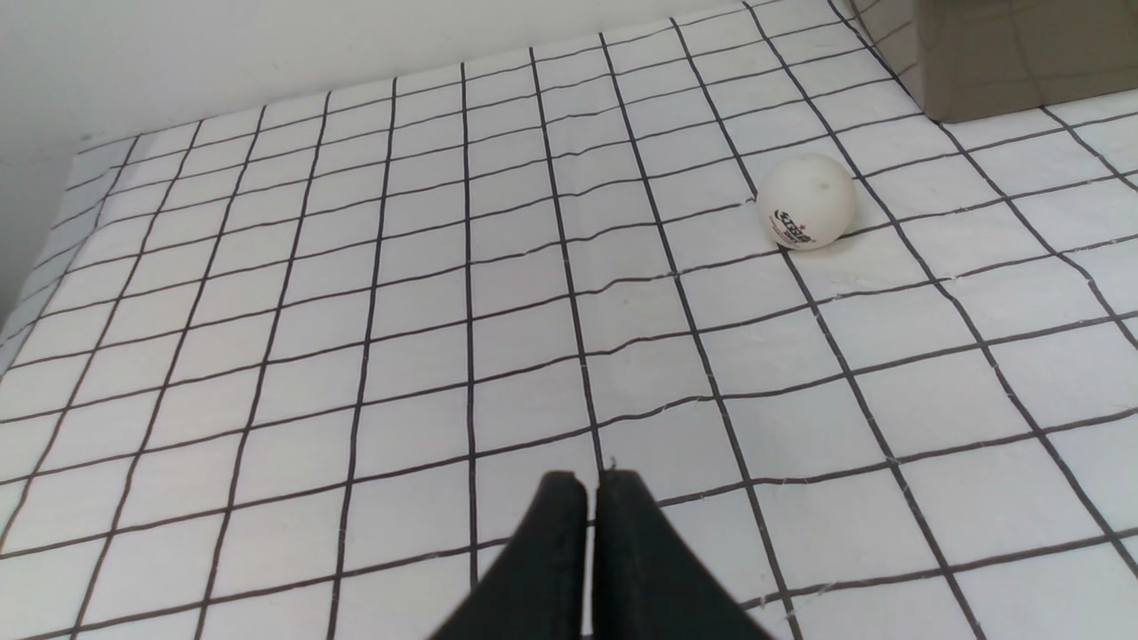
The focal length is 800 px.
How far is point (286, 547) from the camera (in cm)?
27.9
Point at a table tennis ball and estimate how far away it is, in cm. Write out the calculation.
Position in the image: (804, 198)
Endpoints: (763, 220), (852, 183)
Size in pixels = √((852 - 763)² + (220 - 183)²) = 96 px
True size ≈ 3.7 cm
Distance from the camera = focal length × true size / size in pixels = 800 × 3.7 / 96 = 30.8 cm
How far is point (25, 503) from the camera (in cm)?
31.6
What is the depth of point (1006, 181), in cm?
35.0
